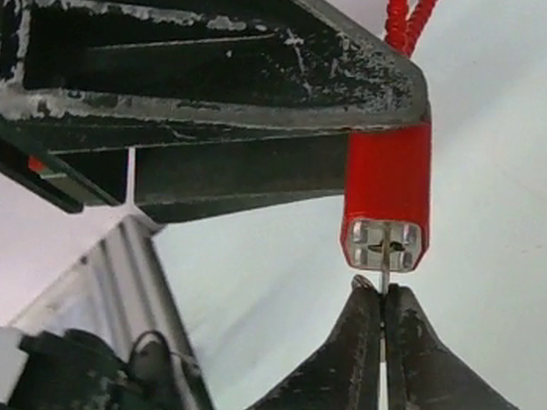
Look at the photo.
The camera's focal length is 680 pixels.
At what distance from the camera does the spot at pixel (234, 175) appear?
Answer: 0.180 metres
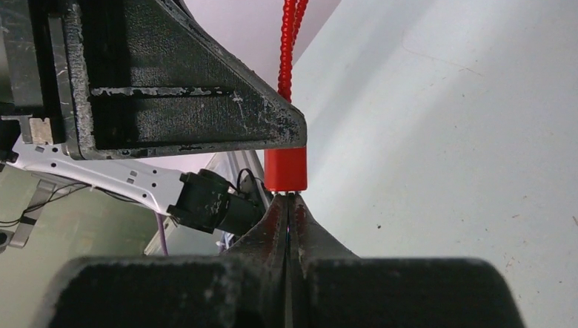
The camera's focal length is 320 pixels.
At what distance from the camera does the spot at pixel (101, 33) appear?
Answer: 0.111 metres
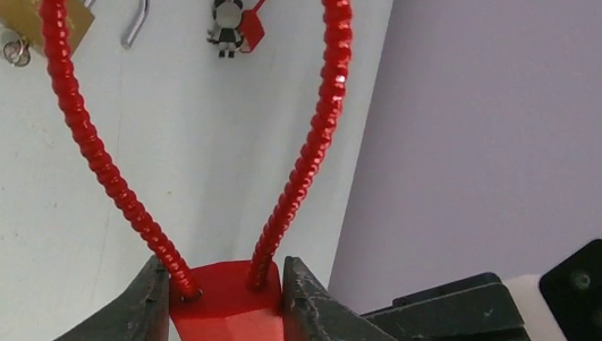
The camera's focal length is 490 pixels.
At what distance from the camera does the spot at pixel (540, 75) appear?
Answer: 0.713 metres
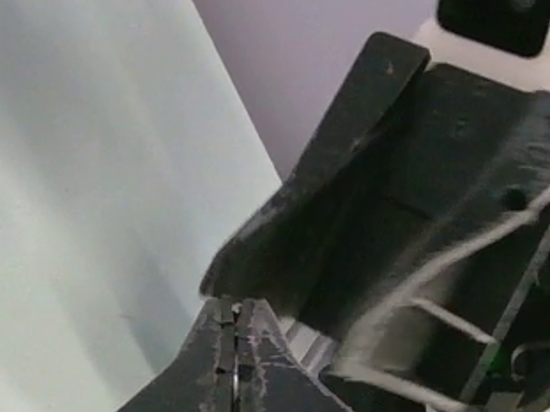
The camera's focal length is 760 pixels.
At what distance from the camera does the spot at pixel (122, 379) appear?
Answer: 0.486 metres
